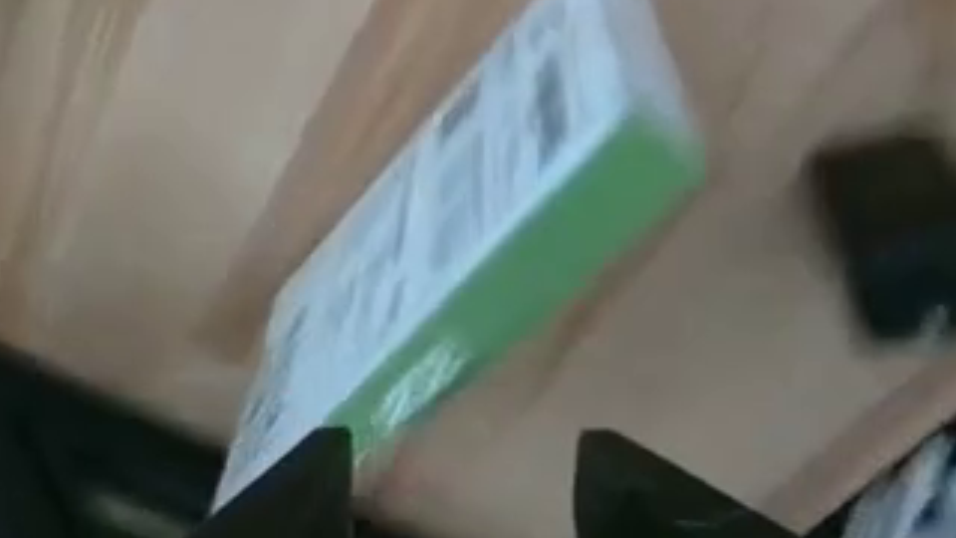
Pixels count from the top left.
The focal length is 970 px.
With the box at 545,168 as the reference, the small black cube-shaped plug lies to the right in the picture.
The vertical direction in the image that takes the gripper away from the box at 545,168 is down.
